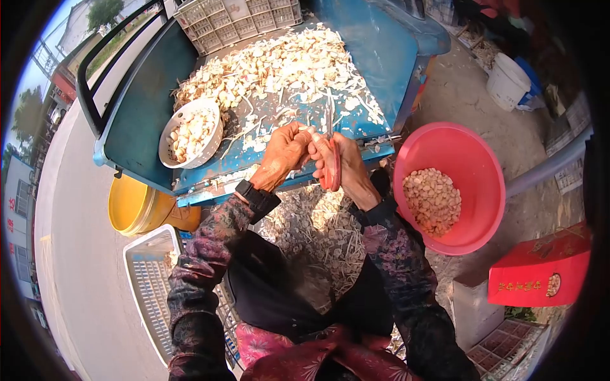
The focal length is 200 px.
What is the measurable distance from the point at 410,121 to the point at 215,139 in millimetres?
821

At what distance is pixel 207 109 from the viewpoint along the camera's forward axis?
19.23 inches

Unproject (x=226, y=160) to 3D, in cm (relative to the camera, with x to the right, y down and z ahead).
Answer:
(-18.4, -5.9, 46.5)

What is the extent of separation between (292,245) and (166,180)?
0.506 metres

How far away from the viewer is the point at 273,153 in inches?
11.58

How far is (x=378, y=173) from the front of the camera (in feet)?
2.415

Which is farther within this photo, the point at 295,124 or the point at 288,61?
the point at 288,61

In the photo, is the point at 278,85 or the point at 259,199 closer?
the point at 259,199

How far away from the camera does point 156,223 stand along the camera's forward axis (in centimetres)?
55.8

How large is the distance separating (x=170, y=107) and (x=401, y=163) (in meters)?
0.709

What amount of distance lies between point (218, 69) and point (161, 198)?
47.2 cm

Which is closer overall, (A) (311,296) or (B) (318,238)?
(A) (311,296)

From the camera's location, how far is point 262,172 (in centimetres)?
29.0

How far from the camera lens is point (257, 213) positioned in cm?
30.3

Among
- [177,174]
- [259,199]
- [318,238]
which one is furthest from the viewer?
[318,238]

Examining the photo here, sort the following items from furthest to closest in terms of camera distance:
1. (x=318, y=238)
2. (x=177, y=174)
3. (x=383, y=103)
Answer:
1. (x=318, y=238)
2. (x=177, y=174)
3. (x=383, y=103)

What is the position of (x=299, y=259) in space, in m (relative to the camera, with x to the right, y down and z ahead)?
(-0.003, 0.285, 0.710)

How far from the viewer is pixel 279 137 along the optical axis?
0.303 metres

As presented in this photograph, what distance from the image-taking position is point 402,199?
0.430m

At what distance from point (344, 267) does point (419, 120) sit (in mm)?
732

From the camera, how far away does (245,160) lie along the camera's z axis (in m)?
0.455

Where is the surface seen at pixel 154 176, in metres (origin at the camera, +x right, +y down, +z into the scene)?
(-0.384, -0.020, 0.410)

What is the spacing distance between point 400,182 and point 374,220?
0.227 m
